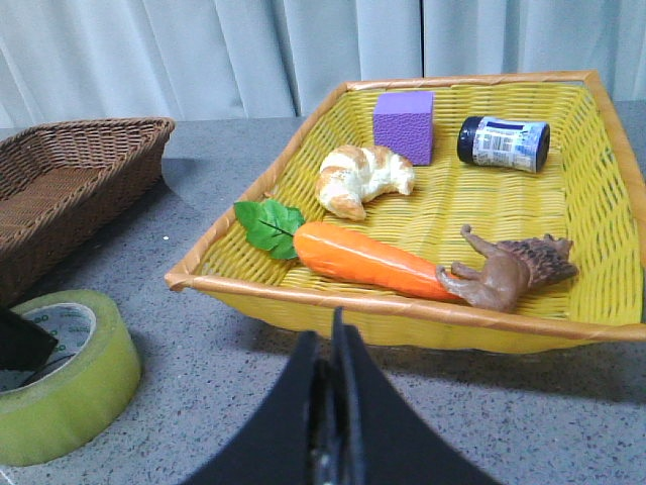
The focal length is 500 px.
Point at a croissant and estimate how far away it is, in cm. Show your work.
Pixel: (355, 174)
Opposite edges: (317, 181), (413, 184)
Span in pixels = √((413 - 317)² + (184 - 181)²) = 96 px
Actual span ≈ 9.2 cm
Depth = focal length · actual span / span in pixels = 500 · 9.2 / 96 = 47.9 cm
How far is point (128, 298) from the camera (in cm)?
43.2
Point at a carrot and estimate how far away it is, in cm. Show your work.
Pixel: (335, 252)
Opposite edges: (292, 240), (437, 280)
Span in pixels = √((437 - 292)² + (280 - 240)²) = 150 px
Actual span ≈ 11.5 cm
Depth = focal length · actual span / span in pixels = 500 · 11.5 / 150 = 38.3 cm
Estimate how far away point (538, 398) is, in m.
0.29
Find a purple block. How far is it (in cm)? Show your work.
Pixel: (402, 115)
Opposite edges: (373, 126), (432, 128)
Span in pixels = √((432 - 373)² + (128 - 126)²) = 59 px
Actual span ≈ 5.9 cm
Depth = focal length · actual span / span in pixels = 500 · 5.9 / 59 = 50.0 cm
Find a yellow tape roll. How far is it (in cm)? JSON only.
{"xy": [52, 414], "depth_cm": 29.4}
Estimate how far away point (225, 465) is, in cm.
6.5
